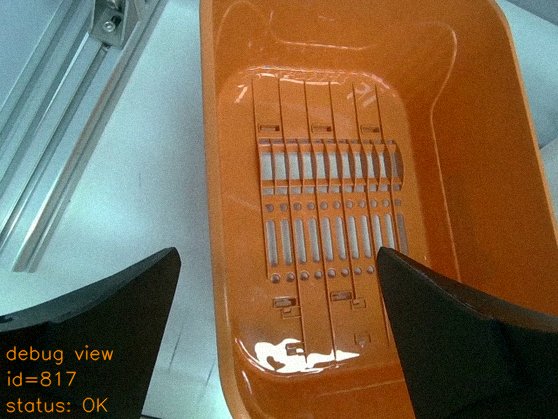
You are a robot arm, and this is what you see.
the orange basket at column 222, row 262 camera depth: 206 millimeters
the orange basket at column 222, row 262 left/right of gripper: left
